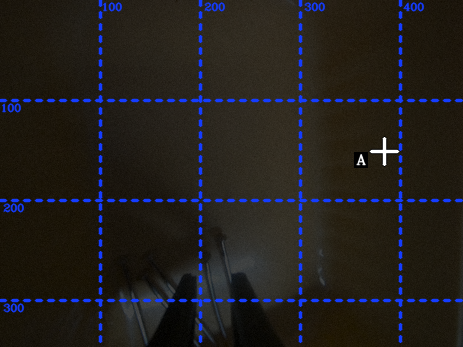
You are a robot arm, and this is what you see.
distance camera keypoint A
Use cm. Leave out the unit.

9.8

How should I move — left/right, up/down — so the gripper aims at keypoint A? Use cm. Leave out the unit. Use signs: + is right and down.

[+8.7, -5.3]

